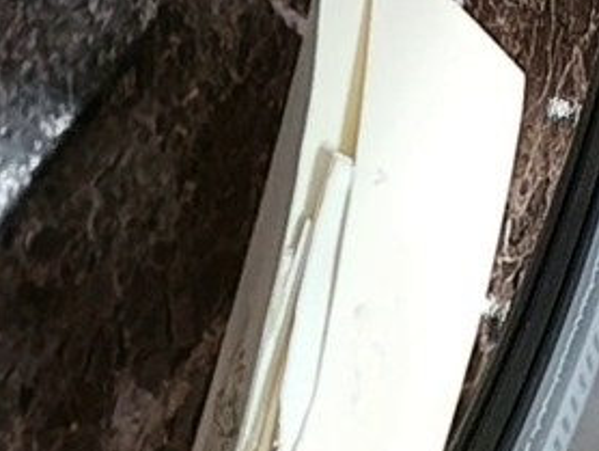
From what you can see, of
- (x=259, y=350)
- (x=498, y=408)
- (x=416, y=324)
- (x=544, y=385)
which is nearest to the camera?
(x=259, y=350)

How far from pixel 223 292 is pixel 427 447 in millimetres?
108

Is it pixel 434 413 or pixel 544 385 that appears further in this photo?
pixel 544 385

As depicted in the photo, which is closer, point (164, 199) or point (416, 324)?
point (164, 199)

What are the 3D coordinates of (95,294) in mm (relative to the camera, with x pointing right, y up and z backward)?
(-34, -12, -122)

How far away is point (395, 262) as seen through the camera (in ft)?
0.610

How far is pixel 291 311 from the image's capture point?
0.158 m

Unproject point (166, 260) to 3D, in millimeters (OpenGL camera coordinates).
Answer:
(-24, -6, -133)

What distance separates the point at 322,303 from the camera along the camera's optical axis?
16.5cm

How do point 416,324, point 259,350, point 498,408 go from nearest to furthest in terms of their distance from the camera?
point 259,350 < point 416,324 < point 498,408

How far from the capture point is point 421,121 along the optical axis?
0.611 ft

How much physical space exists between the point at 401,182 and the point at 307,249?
36mm

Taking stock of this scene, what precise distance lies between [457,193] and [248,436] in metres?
0.093

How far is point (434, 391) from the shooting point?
218mm

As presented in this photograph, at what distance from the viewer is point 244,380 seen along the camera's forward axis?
15.1 centimetres

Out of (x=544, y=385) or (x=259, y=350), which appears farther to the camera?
(x=544, y=385)

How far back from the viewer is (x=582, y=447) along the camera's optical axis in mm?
365

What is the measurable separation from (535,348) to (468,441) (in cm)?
5.5

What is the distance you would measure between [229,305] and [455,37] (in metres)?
0.102

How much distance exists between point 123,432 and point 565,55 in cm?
22.4

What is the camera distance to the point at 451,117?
19.9 cm

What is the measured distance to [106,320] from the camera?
0.124 m

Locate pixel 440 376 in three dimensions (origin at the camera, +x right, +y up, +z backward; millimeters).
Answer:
(43, -45, -220)
